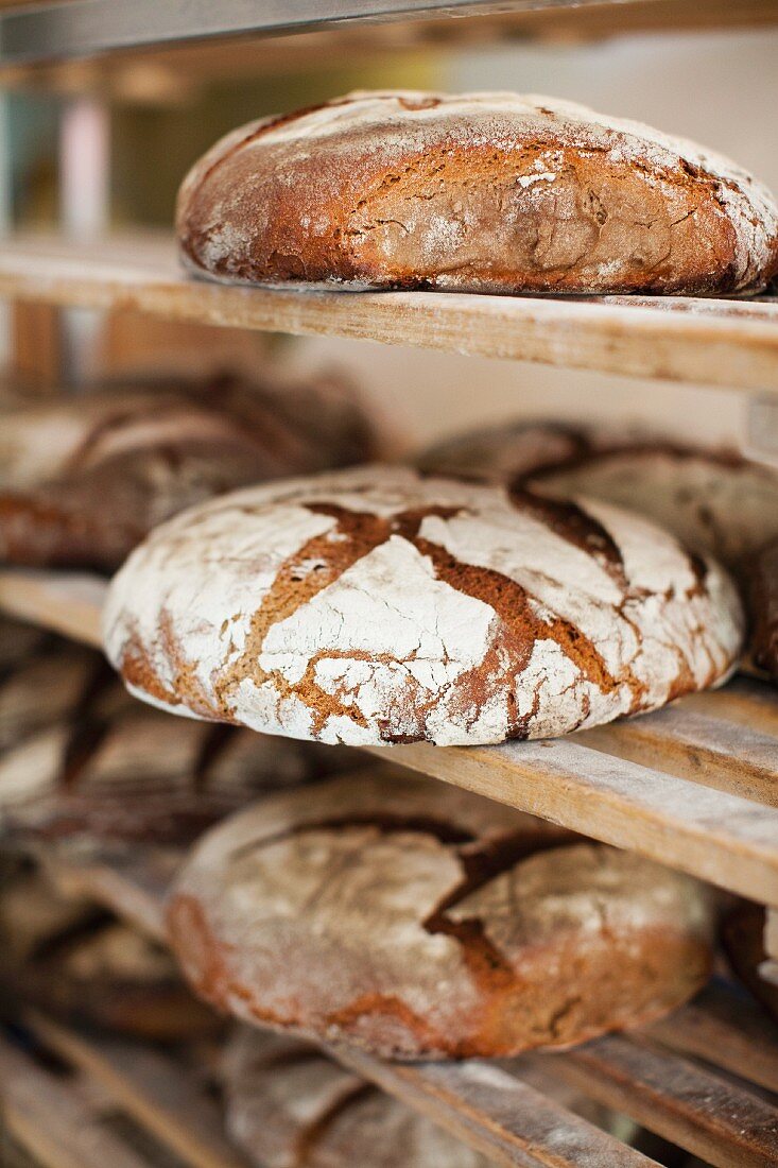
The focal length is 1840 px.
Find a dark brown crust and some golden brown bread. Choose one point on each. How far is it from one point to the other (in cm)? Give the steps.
Dark brown crust: pixel (472, 922), depth ≈ 93.1 cm
Golden brown bread: pixel (416, 611), depth ≈ 83.5 cm
Offset across the image ≈ 16.1 cm
Depth offset = 93.1 - 83.5 = 9.6 cm
Total distance = √(offset across the image² + depth offset²) = √(16.1² + 9.6²) = 18.7 cm
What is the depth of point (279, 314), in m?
0.875
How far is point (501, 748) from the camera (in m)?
0.836
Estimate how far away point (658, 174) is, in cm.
84.0
